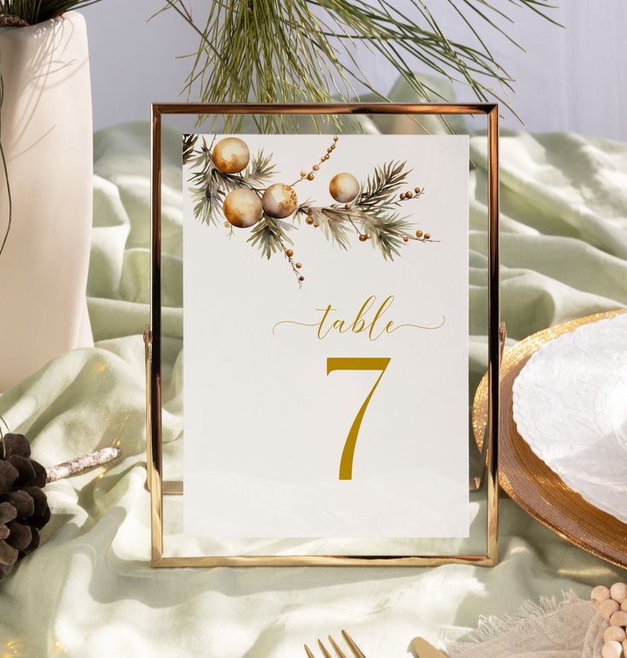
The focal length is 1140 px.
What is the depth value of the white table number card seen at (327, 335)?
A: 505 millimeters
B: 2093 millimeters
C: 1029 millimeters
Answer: A
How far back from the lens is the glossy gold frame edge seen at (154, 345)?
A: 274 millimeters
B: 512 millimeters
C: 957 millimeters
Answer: B
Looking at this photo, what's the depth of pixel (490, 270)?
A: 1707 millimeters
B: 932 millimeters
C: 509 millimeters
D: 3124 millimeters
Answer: C
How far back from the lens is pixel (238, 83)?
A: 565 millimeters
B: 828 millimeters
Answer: A
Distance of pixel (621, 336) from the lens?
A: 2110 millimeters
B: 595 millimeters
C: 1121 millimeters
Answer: B
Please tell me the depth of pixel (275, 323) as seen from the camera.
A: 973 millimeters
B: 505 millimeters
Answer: B
